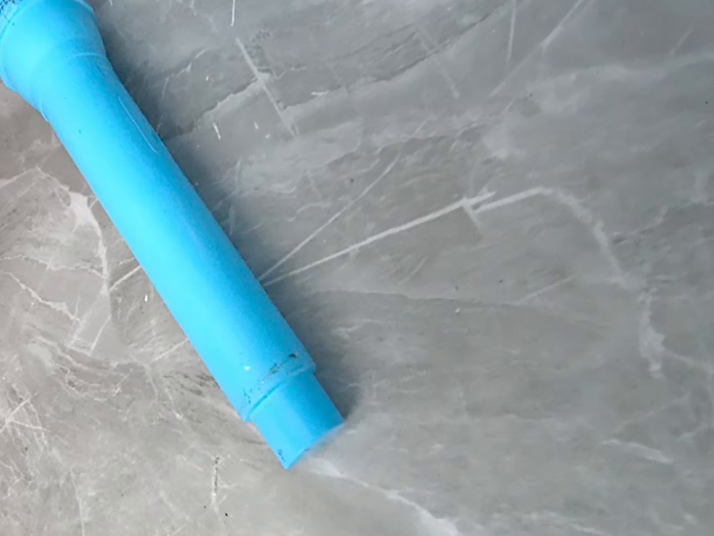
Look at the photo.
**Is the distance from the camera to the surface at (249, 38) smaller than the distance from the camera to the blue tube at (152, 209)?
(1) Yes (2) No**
(2)

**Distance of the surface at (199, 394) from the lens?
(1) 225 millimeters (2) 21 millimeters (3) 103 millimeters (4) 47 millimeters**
(1)

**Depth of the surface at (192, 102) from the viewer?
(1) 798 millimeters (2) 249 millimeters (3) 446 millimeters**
(2)

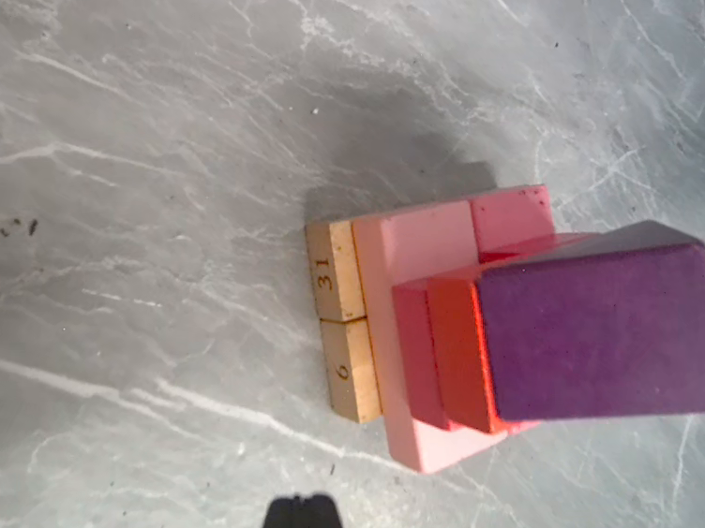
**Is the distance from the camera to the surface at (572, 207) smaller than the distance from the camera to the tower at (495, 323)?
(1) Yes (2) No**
(2)

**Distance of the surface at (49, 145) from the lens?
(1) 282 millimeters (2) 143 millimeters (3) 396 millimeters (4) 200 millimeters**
(2)

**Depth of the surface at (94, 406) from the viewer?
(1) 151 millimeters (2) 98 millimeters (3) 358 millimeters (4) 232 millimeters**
(1)

